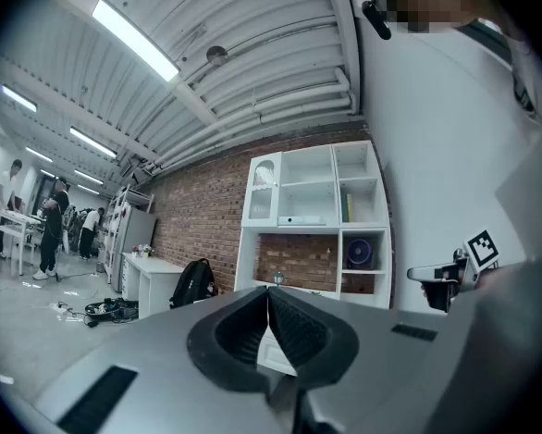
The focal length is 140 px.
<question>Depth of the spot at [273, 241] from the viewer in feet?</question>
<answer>4.3 ft.</answer>
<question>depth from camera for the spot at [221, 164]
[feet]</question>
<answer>6.5 ft.</answer>
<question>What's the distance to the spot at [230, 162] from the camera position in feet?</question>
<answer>6.2 ft.</answer>
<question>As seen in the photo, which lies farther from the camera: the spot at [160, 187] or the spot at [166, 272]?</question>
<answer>The spot at [160, 187].</answer>
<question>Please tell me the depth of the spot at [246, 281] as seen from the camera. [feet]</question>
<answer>3.6 ft.</answer>
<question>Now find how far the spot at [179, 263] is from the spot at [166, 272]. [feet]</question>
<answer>1.9 ft.</answer>
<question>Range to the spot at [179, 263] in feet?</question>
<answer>5.8 ft.</answer>
